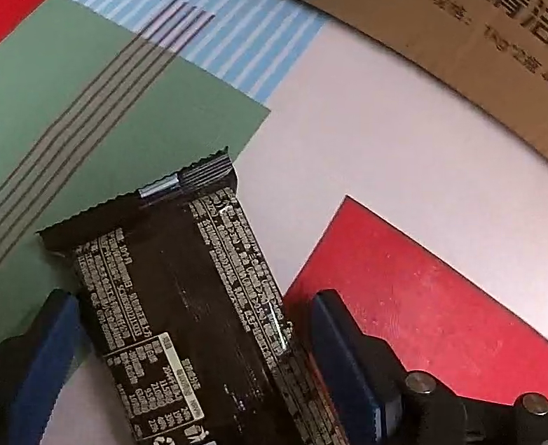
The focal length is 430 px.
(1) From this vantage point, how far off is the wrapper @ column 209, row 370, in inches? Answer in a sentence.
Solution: The distance from the camera to the wrapper @ column 209, row 370 is 4.4 in.
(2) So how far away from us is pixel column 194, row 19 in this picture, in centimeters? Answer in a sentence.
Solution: Relative to the camera, pixel column 194, row 19 sits at a depth of 15.5 cm.
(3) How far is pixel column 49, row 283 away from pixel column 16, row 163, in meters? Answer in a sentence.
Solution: A string stretched from pixel column 49, row 283 to pixel column 16, row 163 would measure 0.045 m.
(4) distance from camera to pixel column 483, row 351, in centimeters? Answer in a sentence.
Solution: Measured from the camera, pixel column 483, row 351 is 13.6 cm away.
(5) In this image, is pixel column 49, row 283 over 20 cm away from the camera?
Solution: No
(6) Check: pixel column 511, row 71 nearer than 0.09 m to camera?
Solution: No
